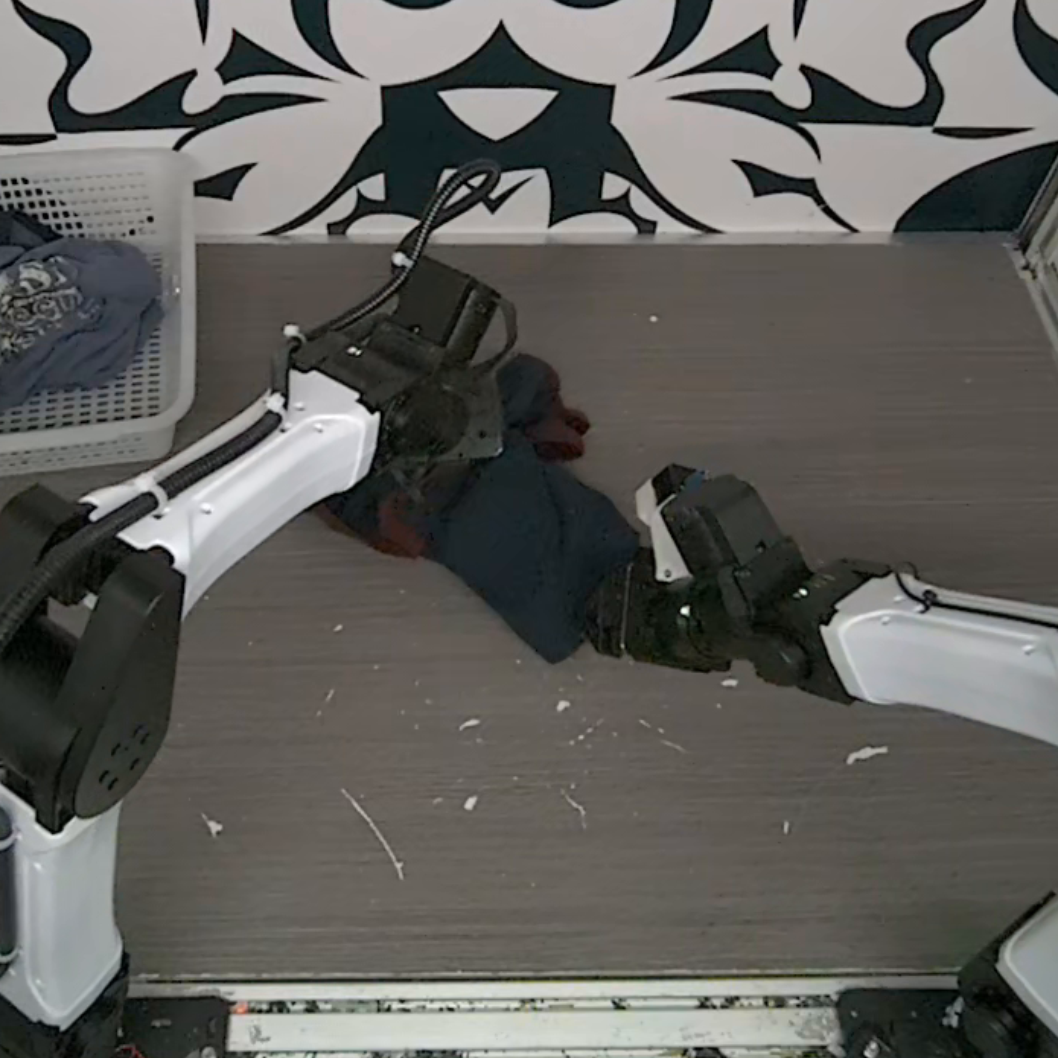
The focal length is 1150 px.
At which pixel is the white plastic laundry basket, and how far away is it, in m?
(143, 203), 1.202 m
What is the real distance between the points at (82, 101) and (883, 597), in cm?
87.5
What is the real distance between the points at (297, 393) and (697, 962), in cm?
49.5
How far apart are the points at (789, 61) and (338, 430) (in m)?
0.711
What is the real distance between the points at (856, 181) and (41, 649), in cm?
99.6
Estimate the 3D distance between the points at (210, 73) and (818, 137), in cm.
62.1
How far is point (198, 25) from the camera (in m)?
1.082
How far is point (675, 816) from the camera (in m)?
0.862
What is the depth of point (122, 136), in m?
1.181
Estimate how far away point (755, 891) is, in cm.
82.8
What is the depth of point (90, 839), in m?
0.589
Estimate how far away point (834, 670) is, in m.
0.664
